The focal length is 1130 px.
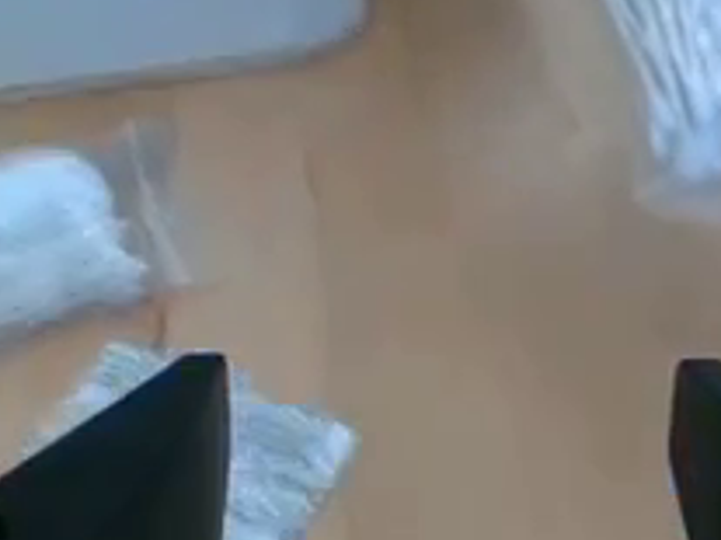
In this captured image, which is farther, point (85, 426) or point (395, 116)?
point (395, 116)

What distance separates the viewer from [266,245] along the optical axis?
0.368 m

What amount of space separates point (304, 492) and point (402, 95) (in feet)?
0.562

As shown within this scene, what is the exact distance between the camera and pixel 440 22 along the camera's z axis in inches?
17.39

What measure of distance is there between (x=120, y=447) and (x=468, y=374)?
0.236m

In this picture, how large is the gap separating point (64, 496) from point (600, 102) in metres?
0.334

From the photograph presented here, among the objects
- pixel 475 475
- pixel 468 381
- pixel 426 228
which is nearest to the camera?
pixel 475 475

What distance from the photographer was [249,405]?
32.0 centimetres

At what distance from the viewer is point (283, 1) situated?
0.426m

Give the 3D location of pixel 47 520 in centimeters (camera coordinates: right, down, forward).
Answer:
(-2.0, 1.6, 7.1)

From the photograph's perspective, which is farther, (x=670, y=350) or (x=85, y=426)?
(x=670, y=350)

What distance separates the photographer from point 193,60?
447 millimetres

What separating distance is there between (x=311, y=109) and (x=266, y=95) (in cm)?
2.4

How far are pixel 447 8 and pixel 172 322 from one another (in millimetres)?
179

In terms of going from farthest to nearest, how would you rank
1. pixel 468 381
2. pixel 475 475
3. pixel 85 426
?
pixel 468 381 → pixel 475 475 → pixel 85 426

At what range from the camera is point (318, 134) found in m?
0.406

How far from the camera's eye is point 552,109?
387 mm

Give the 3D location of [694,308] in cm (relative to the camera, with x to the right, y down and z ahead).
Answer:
(9.2, 1.0, 31.2)

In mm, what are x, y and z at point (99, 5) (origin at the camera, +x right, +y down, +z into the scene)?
(-100, -102, 429)

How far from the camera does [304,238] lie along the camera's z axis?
36.7 cm

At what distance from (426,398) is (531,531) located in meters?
0.050

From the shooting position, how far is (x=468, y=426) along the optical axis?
30.1 cm

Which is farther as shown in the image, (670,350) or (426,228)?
(426,228)
